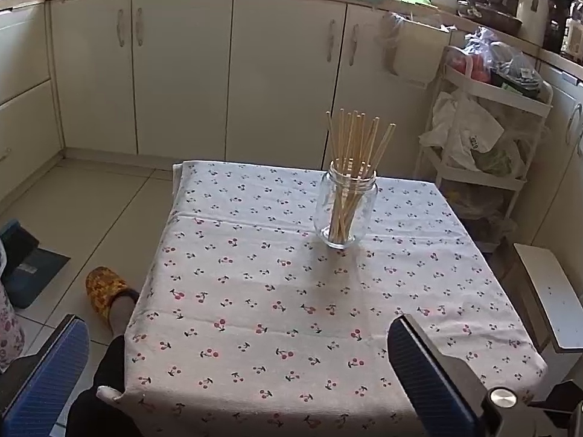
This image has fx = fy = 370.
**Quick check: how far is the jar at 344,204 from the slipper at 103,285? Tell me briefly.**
The estimated distance from the slipper at 103,285 to the jar at 344,204 is 67.5 centimeters.

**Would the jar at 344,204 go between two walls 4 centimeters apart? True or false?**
False.

